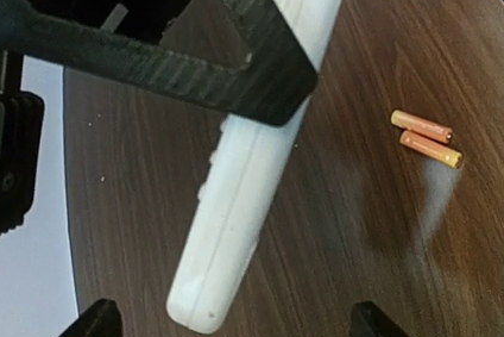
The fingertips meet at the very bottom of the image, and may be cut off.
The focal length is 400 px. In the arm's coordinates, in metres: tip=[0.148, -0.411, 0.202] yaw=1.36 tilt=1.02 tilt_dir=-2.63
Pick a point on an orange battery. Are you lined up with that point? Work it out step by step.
Orange battery: at (411, 139)
Where the gripper would land if lowered straight down: (455, 254)
Gap right in the image ≈ -0.023 m
Gap up in the image ≈ 0.077 m
Image right, in the arm's axes = (cos(yaw), sin(yaw)) = (cos(1.36), sin(1.36)) = (0.209, 0.978)
Image up, in the arm's axes = (-sin(yaw), cos(yaw)) = (-0.978, 0.209)
Move = gap right × image right + gap up × image up = -0.023 × (0.209, 0.978) + 0.077 × (-0.978, 0.209) = (-0.080, -0.006) m
Target = tip + move = (0.148, -0.411) + (-0.080, -0.006) = (0.068, -0.417) m
Length of the move = √((-0.080)² + (-0.006)²) = 0.080 m
Lined up (within 0.02 m)? 0.080 ≥ 0.02, so no
